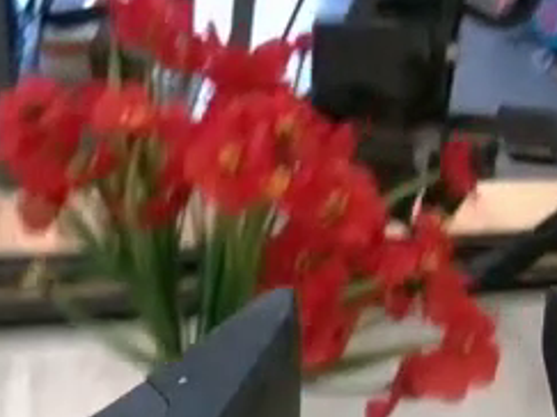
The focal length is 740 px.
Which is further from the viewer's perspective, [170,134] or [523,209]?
[523,209]

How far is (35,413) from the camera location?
52.5cm

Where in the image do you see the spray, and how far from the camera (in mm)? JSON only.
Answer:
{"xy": [209, 168], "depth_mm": 254}

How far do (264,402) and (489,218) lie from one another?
728 mm

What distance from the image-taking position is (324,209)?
262mm

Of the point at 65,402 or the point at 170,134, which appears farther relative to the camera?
the point at 65,402

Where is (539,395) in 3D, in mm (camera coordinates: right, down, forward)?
(209, 149, 578)

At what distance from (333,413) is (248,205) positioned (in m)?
0.333

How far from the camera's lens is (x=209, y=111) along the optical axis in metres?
0.265

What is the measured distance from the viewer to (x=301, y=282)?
0.867 feet

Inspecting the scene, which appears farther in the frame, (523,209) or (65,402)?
(523,209)

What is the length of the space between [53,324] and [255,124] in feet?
1.289

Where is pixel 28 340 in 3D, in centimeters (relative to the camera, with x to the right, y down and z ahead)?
(-18.5, 9.8, 58.0)

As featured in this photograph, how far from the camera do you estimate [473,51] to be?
3.416 meters

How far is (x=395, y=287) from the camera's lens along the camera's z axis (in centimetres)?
26.1

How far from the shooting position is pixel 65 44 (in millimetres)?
2190

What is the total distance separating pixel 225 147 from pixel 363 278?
0.066 meters

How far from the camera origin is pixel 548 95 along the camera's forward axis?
10.184 feet
